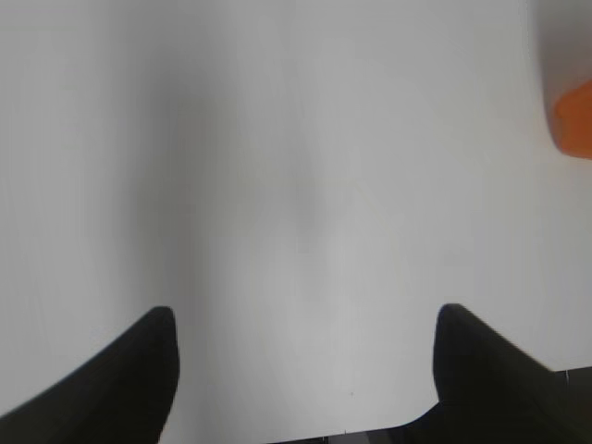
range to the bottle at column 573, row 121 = 30.1 cm.
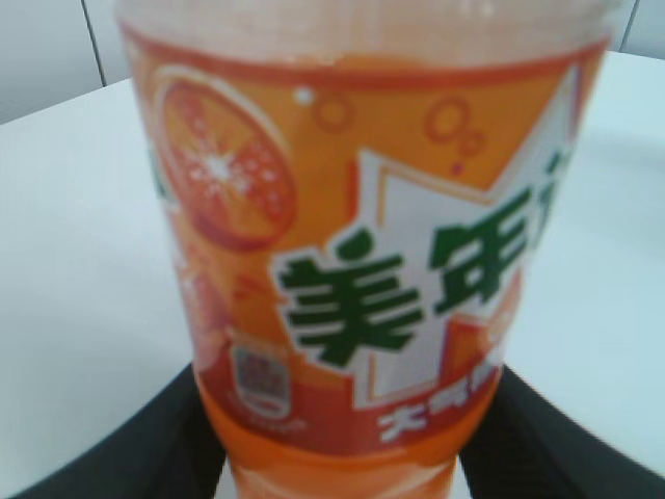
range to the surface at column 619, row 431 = 19.1 cm.
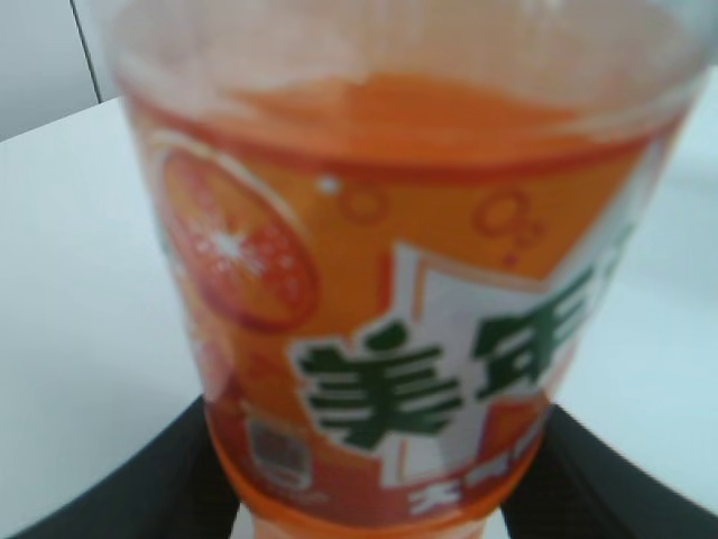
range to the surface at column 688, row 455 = 19.7 cm.
